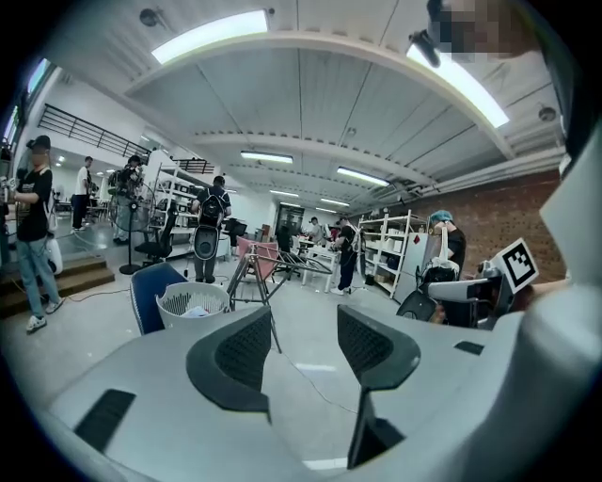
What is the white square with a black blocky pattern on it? It is a printed square marker, like the fiducial tags used for tracking.
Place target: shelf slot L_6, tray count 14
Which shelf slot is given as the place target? L_6
what is distance between point x=382, y=156 and the basket at x=193, y=303
In m, please. A rough figure will do. Digits only. 3.5
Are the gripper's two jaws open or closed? Open
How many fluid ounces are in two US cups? 16 fluid ounces
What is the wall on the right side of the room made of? Brown brick
